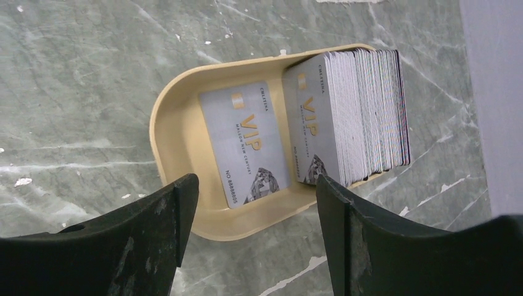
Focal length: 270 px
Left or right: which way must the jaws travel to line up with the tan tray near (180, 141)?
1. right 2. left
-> 2
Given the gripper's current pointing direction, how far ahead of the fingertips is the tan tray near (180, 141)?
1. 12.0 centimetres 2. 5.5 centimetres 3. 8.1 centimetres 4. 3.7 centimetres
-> 4
